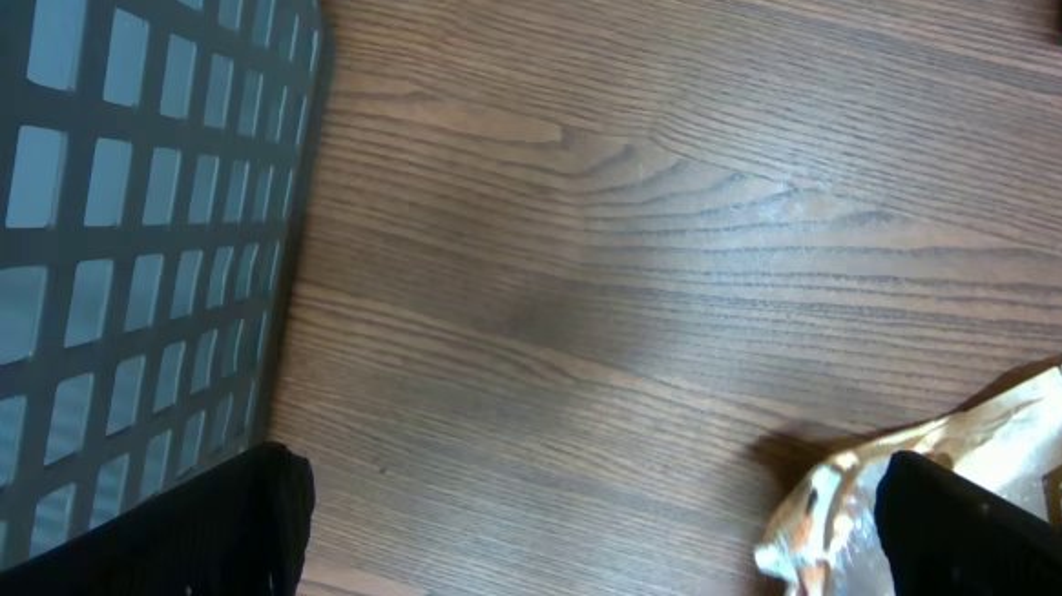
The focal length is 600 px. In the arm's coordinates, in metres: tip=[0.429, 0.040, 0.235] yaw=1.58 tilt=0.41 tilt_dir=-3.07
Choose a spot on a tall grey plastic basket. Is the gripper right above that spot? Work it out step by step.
Tall grey plastic basket: pixel (165, 31)
Spot straight below the gripper: (596, 308)
Gap right in the picture ≈ -0.138 m
Gap up in the picture ≈ 0.105 m
Picture right, in the arm's axes = (cos(yaw), sin(yaw)) = (cos(1.58), sin(1.58)) = (-0.009, 1.000)
Picture up, in the arm's axes = (-sin(yaw), cos(yaw)) = (-1.000, -0.009)
Move = gap right × picture right + gap up × picture up = -0.138 × (-0.009, 1.000) + 0.105 × (-1.000, -0.009) = (-0.104, -0.139) m
Goal = tip + move = (0.429, 0.040) + (-0.104, -0.139) = (0.325, -0.099) m
Length of the move = √((-0.104)² + (-0.139)²) = 0.174 m
Lined up (within 0.02 m)? 0.174 ≥ 0.02, so no
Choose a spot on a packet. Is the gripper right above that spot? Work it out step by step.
Packet: pixel (1028, 443)
Spot straight below the gripper: (596, 308)
Gap right in the picture ≈ 0.241 m
Gap up in the picture ≈ -0.072 m
Picture right, in the arm's axes = (cos(yaw), sin(yaw)) = (cos(1.58), sin(1.58)) = (-0.009, 1.000)
Picture up, in the arm's axes = (-sin(yaw), cos(yaw)) = (-1.000, -0.009)
Move = gap right × picture right + gap up × picture up = 0.241 × (-0.009, 1.000) + (-0.072) × (-1.000, -0.009) = (0.070, 0.242) m
Goal = tip + move = (0.429, 0.040) + (0.070, 0.242) = (0.499, 0.282) m
Length of the move = √(0.070² + 0.242²) = 0.252 m
Lined up (within 0.02 m)? 0.252 ≥ 0.02, so no
